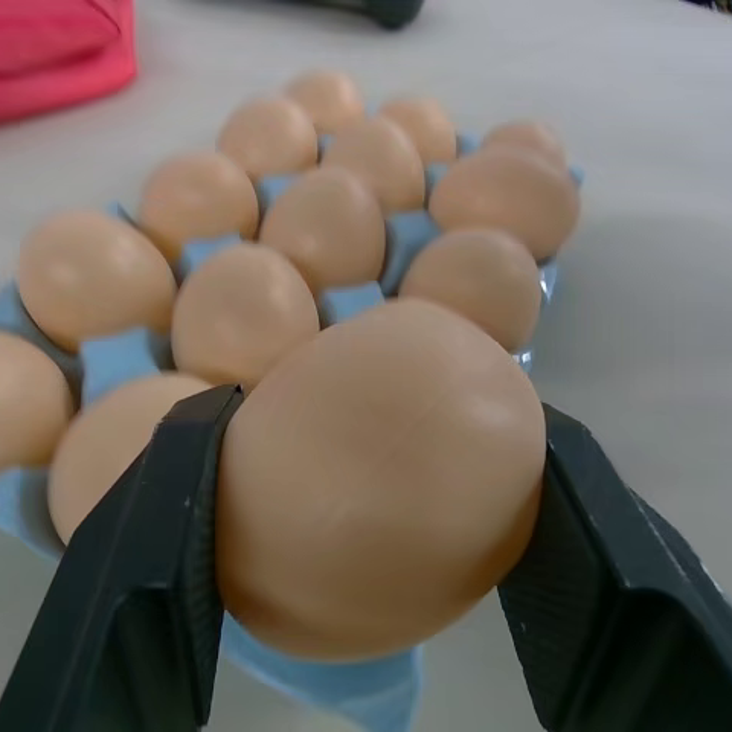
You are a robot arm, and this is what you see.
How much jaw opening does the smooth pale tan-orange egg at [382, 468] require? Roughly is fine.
2 in
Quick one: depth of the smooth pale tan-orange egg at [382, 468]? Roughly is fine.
3 in
